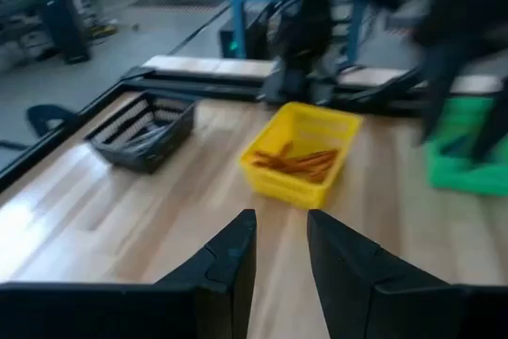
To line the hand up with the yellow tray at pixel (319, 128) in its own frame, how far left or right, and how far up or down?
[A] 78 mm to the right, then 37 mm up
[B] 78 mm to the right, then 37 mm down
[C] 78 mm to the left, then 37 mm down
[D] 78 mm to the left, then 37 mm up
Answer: B
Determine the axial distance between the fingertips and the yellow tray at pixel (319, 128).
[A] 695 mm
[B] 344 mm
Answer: B
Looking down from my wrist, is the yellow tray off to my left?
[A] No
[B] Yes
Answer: A
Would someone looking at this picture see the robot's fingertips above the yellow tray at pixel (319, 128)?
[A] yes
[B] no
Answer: B
